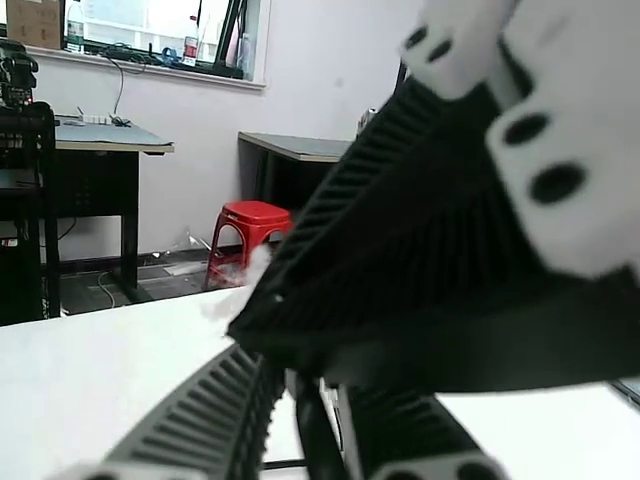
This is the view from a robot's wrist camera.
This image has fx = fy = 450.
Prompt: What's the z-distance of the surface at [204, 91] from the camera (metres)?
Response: 2.3

